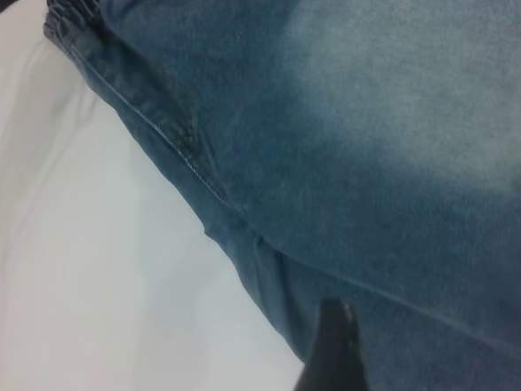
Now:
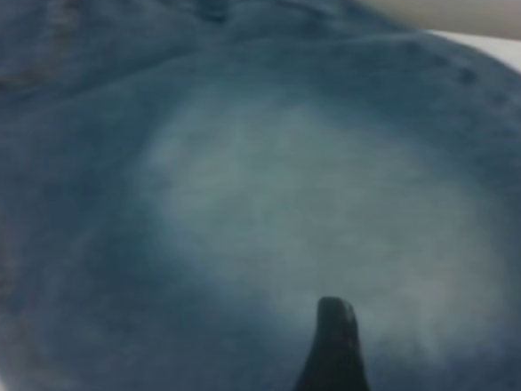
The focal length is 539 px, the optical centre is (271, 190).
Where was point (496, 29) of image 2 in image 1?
out of view
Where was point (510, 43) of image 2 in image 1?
out of view
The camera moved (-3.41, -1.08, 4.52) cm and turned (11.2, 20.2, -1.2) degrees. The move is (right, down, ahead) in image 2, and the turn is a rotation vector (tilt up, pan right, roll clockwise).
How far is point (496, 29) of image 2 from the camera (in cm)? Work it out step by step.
In image 1: out of view, so can't triangulate
Estimated depth ≈ 33.3 cm
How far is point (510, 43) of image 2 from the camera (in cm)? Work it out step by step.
In image 1: out of view, so can't triangulate
Estimated depth ≈ 30.3 cm
